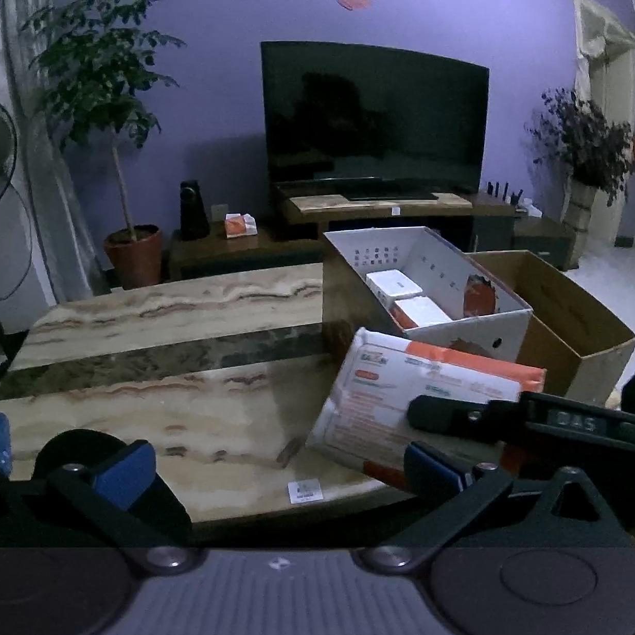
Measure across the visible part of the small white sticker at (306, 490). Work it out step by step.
Real size ≈ 4.5 cm
Edges: (288, 493), (320, 489)
Size in the image = √((320 - 288)² + (493 - 489)²) = 32 px
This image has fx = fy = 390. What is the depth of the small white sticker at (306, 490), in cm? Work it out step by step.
Distance from the camera = focal length · real size / size in the image = 390 · 4.5 / 32 = 54.8 cm
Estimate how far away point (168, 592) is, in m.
0.048
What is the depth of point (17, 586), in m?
0.042
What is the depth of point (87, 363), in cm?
77.4
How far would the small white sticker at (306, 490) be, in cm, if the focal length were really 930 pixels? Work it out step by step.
Distance from the camera = focal length · real size / size in the image = 930 · 4.5 / 32 = 130.8 cm
